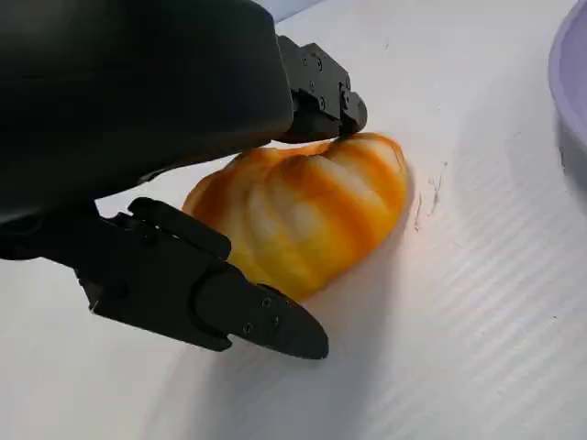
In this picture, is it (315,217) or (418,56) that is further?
(418,56)

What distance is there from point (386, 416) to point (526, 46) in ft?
0.624

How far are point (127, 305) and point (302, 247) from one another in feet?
0.193

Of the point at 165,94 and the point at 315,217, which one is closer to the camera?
the point at 165,94

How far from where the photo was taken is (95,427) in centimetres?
15.7

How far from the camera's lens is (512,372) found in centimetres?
9.5

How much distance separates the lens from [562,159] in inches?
5.10

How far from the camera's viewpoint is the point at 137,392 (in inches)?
6.24

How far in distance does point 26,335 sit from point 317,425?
232 mm

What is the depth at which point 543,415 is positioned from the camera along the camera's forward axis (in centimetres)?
8.6

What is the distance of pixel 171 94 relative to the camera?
0.207ft

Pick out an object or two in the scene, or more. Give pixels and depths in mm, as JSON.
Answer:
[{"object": "bread", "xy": [303, 215], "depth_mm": 121}]

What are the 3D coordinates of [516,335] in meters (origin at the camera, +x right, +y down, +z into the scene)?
(0.061, 0.032, 0.101)

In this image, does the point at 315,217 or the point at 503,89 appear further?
the point at 503,89

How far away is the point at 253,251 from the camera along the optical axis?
12.2cm

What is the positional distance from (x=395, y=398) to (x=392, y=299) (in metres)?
0.033

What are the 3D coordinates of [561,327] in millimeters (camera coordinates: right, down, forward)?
(71, 29, 97)

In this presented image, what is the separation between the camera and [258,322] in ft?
0.319
